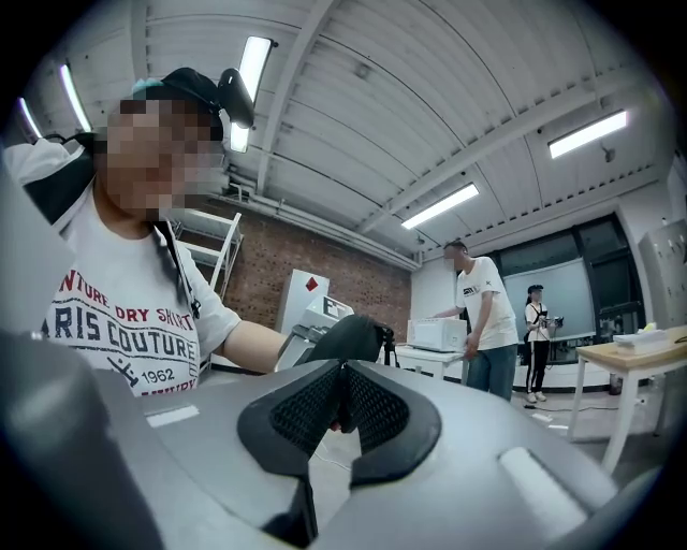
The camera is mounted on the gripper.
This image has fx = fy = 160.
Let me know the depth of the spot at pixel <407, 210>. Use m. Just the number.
2.66

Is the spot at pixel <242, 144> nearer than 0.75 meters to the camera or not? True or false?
false

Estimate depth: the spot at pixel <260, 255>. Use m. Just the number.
2.57

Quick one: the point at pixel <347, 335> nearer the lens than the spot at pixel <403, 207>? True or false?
true

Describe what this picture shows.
A fisheye view past a gray and black gripper shows a person in a white printed T-shirt and dark cap close by, with two other people and some tables further back in a room with a brick wall and bright ceiling lights.

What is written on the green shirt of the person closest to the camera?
The shirt is white, with words including "DRY SHIRT" and "COUTURE".

